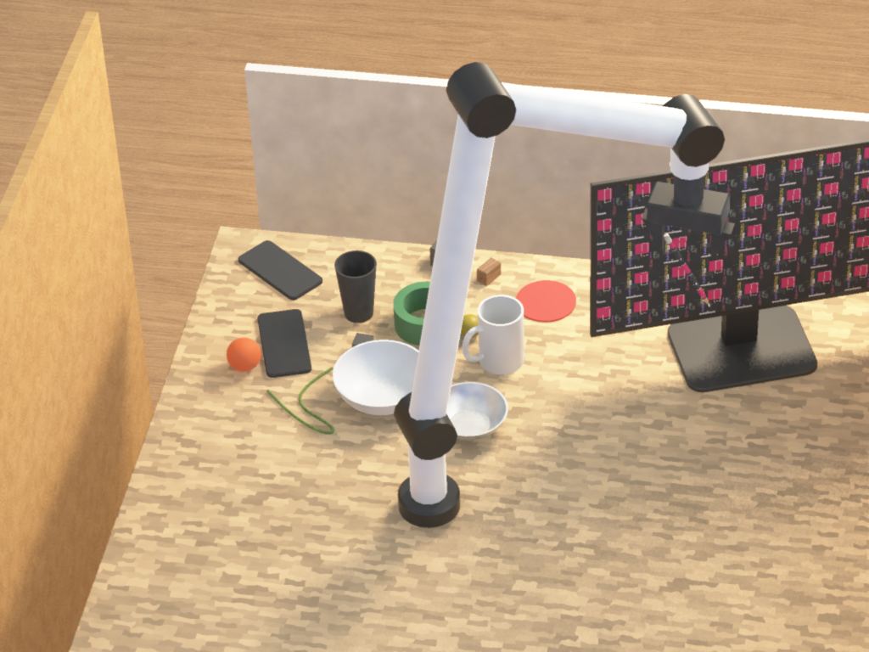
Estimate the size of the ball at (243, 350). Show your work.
Physical span: about 5.6 cm
Edge pixels: (243, 337), (243, 371)
Span in pixels = 371 - 337 = 34 px
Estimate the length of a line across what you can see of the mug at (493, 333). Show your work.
Physical span: about 12.5 cm
Edge pixels: (493, 296), (493, 373)
Span in pixels = 373 - 296 = 77 px
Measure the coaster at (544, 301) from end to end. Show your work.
Physical span: about 9.6 cm
Edge pixels: (518, 301), (575, 301)
Span in pixels = 575 - 518 = 57 px
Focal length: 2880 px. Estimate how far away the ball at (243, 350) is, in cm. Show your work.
Distance = focal length * physical span / span in pixels = 2880 * 5.6 / 34 = 474.4 cm
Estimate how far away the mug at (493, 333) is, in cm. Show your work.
Distance = focal length * physical span / span in pixels = 2880 * 12.5 / 77 = 467.5 cm
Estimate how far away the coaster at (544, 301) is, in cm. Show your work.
Distance = focal length * physical span / span in pixels = 2880 * 9.6 / 57 = 485.1 cm
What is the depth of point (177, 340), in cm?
597.0
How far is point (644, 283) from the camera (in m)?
4.596
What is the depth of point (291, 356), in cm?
475.8
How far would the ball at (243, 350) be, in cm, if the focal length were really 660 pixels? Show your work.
Distance = focal length * physical span / span in pixels = 660 * 5.6 / 34 = 108.7 cm
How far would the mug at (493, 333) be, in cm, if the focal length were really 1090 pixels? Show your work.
Distance = focal length * physical span / span in pixels = 1090 * 12.5 / 77 = 176.9 cm
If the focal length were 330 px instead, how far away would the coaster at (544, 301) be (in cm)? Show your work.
Distance = focal length * physical span / span in pixels = 330 * 9.6 / 57 = 55.6 cm
